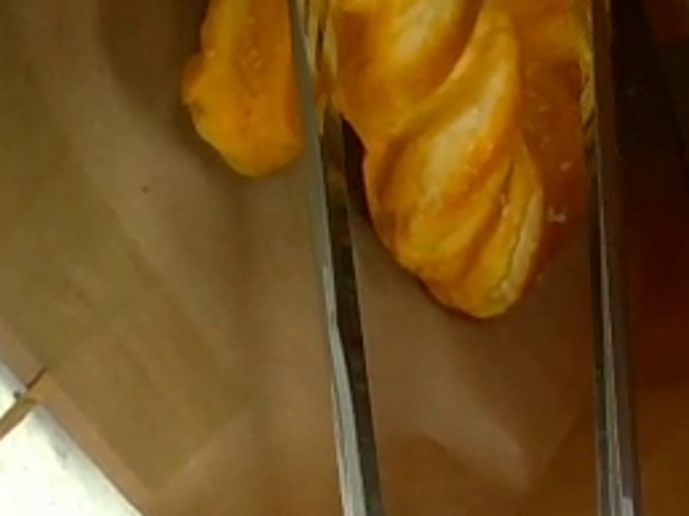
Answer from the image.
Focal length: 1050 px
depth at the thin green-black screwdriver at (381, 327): not visible
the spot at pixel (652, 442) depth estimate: 27.4cm
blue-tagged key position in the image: no blue-tagged key visible
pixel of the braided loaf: (433, 62)
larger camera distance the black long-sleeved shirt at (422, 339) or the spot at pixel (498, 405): can't see any black long-sleeved shirt
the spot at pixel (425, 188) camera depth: 27.2cm
